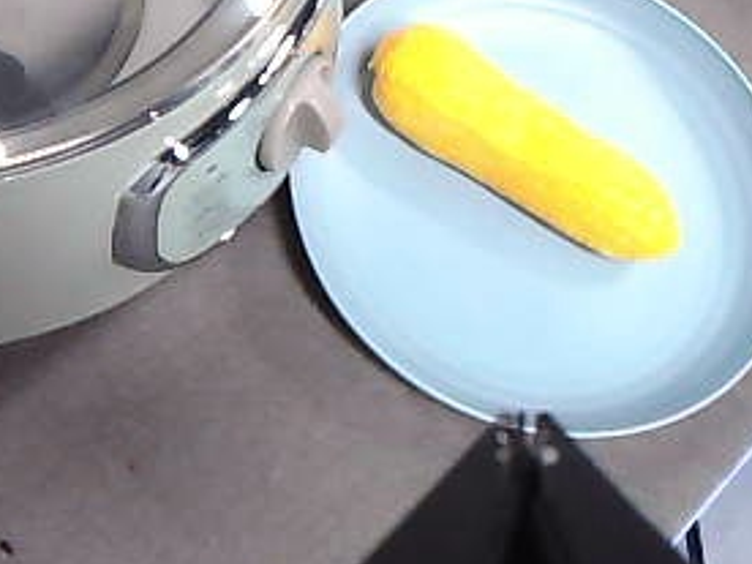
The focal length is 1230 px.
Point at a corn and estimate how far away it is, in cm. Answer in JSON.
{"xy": [440, 94], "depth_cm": 45.6}
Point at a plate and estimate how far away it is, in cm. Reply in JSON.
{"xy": [470, 298], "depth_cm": 45.1}
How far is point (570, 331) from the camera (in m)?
0.456
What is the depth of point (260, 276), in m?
0.439
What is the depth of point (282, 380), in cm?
42.6
